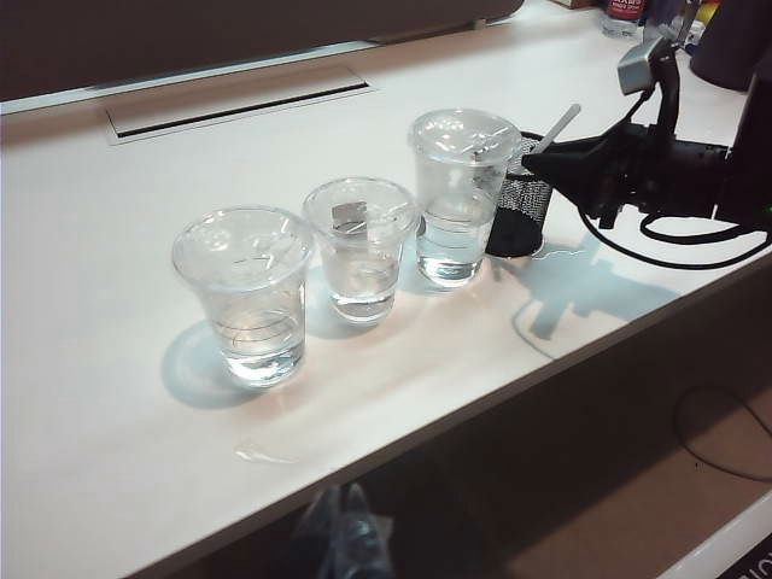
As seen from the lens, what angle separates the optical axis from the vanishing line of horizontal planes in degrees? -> Approx. 44°.
